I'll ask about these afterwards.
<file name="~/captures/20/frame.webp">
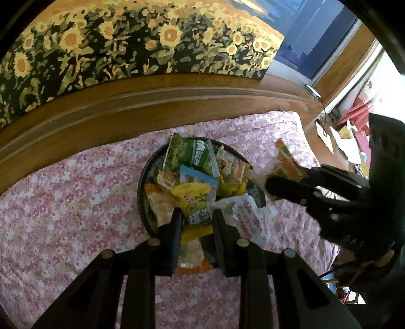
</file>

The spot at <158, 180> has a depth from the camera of 0.166 m.
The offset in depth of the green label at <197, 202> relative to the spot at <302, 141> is -0.238 m.
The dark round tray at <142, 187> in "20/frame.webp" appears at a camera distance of 0.165 m.
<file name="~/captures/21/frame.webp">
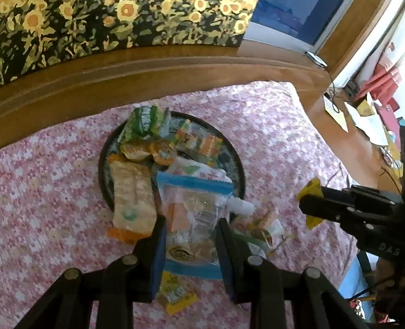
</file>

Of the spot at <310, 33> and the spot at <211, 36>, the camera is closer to the spot at <211, 36>.
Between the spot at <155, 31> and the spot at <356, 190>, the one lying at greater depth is the spot at <155, 31>.
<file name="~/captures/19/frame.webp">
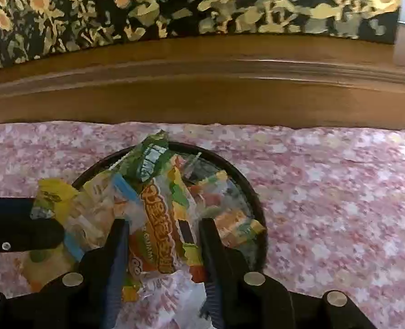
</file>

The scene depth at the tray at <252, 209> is 0.199 m.
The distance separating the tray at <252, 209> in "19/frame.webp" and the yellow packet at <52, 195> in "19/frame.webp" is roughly 0.138 m.
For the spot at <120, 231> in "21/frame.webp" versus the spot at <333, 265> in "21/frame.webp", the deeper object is the spot at <333, 265> in "21/frame.webp".
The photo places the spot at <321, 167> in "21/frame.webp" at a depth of 0.336 m.
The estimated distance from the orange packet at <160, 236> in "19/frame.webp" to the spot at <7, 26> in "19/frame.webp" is 0.293 m.
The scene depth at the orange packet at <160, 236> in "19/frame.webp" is 0.102 m.
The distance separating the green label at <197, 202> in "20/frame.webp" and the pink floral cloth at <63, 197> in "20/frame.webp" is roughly 0.158 m.
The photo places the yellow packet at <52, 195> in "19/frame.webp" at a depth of 0.153 m.
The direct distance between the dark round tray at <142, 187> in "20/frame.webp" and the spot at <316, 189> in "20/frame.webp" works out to 0.173 m.
